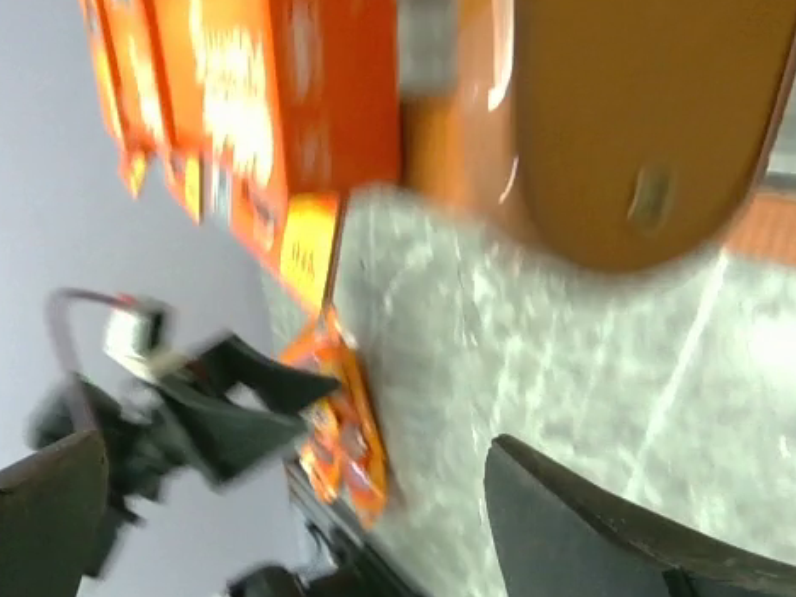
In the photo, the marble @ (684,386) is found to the right of the gripper.
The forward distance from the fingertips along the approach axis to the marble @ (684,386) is 8.9 cm.
